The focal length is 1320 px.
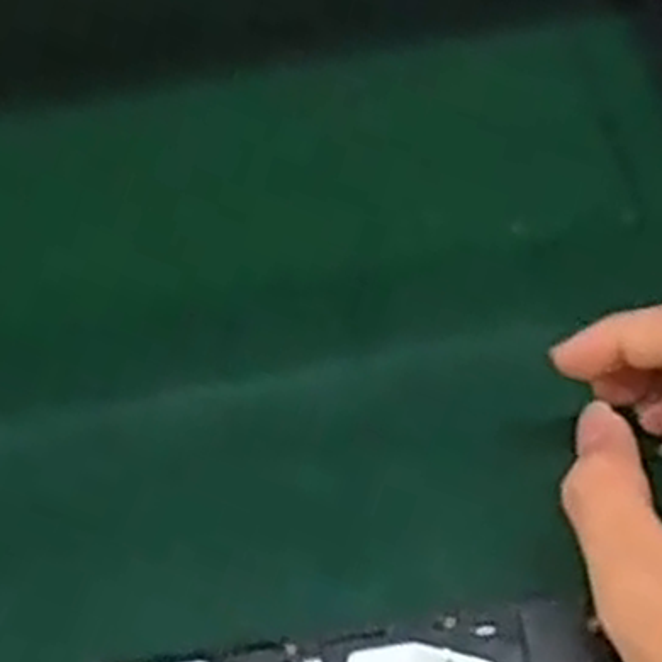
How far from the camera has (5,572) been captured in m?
0.443

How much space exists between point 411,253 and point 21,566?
6.81 inches

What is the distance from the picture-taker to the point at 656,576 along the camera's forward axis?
13.83 inches

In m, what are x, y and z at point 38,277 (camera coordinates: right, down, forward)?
(-0.116, -0.022, 0.541)

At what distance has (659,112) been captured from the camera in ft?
1.699

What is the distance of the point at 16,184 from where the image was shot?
1.834ft

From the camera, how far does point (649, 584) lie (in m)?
0.352

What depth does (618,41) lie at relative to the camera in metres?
0.536

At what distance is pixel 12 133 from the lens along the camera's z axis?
22.59 inches

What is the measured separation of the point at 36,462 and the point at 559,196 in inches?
8.63

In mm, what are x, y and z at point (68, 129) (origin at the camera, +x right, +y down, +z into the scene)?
(-112, -86, 571)

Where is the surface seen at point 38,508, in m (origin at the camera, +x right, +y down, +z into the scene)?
(-0.094, 0.056, 0.452)

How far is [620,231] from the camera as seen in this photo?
497mm

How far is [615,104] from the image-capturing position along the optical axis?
52.8 centimetres

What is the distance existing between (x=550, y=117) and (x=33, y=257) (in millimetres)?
218
